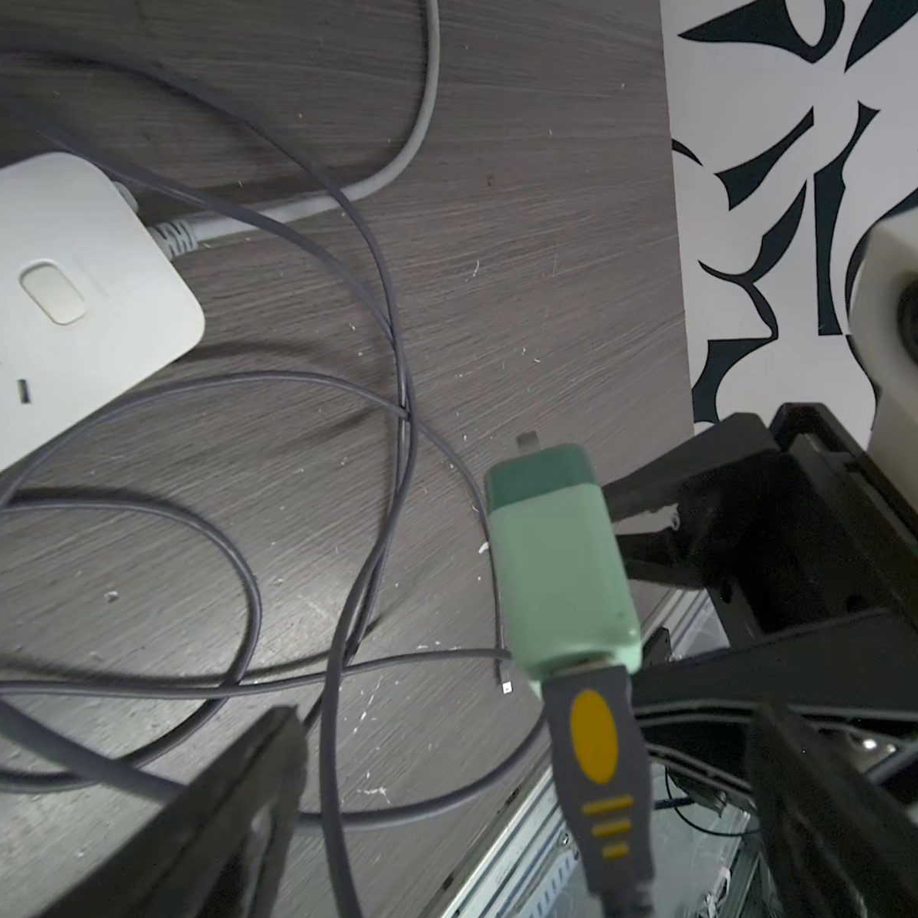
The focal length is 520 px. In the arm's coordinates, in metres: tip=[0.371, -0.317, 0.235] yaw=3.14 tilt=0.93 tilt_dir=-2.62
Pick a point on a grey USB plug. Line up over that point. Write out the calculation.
Grey USB plug: at (598, 761)
Spot straight below the gripper: (518, 738)
Error right in the picture ≈ 0.005 m
Error up in the picture ≈ -0.001 m
Picture right, in the arm's axes = (cos(yaw), sin(yaw)) = (cos(3.14), sin(3.14)) = (-1.000, 0.002)
Picture up, in the arm's axes = (-sin(yaw), cos(yaw)) = (-0.002, -1.000)
Move = error right * picture right + error up * picture up = 0.005 * (-1.000, 0.002) + (-0.001) * (-0.002, -1.000) = (-0.005, 0.001) m
Goal = tip + move = (0.371, -0.317) + (-0.005, 0.001) = (0.366, -0.316) m
Length of the move = sqrt((-0.005)^2 + 0.001^2) = 0.005 m
Lined up to begin with (within 0.02 m)? 0.005 < 0.02, so yes
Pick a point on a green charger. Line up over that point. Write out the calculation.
Green charger: at (555, 561)
Spot straight below the gripper: (518, 738)
Error right in the picture ≈ 0.011 m
Error up in the picture ≈ 0.029 m
Picture right, in the arm's axes = (cos(yaw), sin(yaw)) = (cos(3.14), sin(3.14)) = (-1.000, 0.002)
Picture up, in the arm's axes = (-sin(yaw), cos(yaw)) = (-0.002, -1.000)
Move = error right * picture right + error up * picture up = 0.011 * (-1.000, 0.002) + 0.029 * (-0.002, -1.000) = (-0.011, -0.029) m
Goal = tip + move = (0.371, -0.317) + (-0.011, -0.029) = (0.360, -0.346) m
Length of the move = sqrt((-0.011)^2 + (-0.029)^2) = 0.031 m
Lined up to begin with (within 0.02 m)? 0.031 >= 0.02, so no
